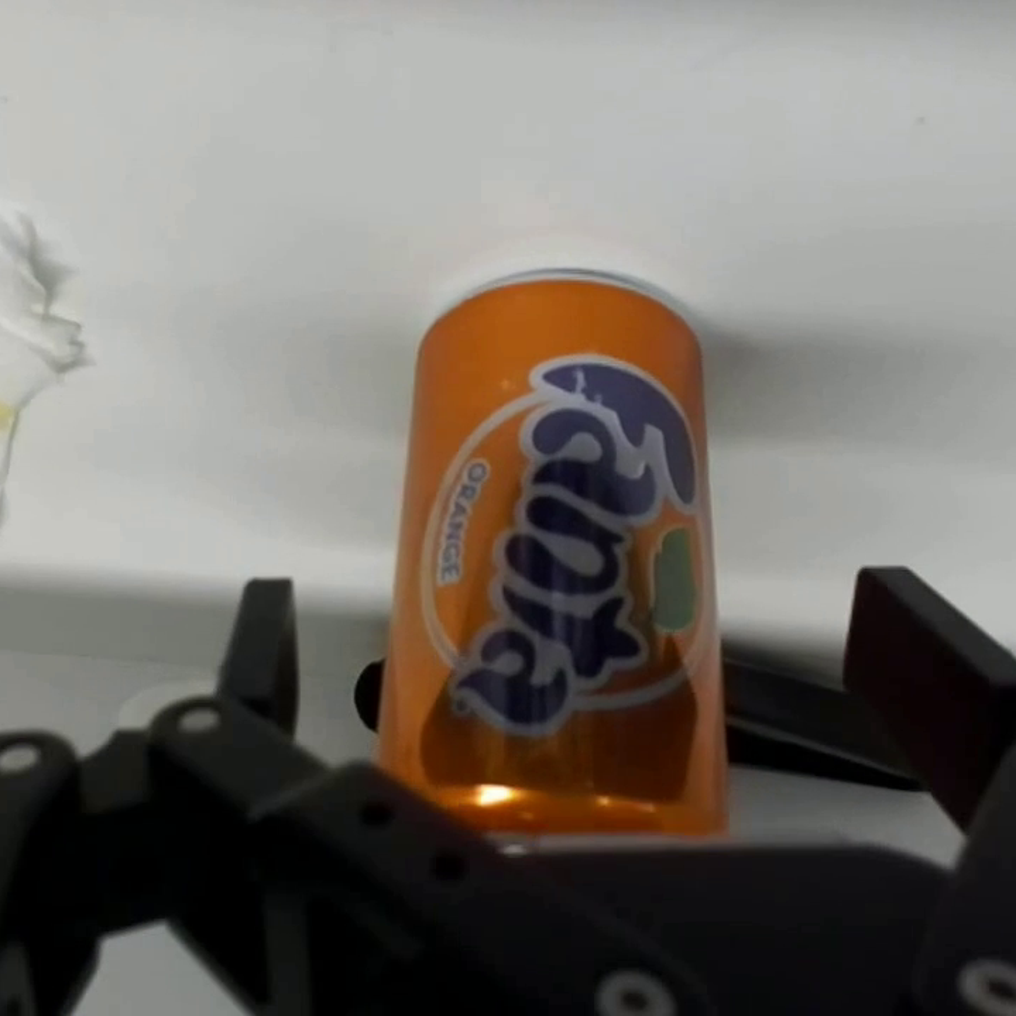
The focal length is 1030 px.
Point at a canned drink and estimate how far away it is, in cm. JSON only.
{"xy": [572, 536], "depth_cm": 16.7}
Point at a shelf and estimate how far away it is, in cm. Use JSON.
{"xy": [256, 395], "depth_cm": 23.8}
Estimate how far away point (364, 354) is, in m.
0.219
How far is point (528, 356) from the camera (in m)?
0.182
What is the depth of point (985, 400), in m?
0.214
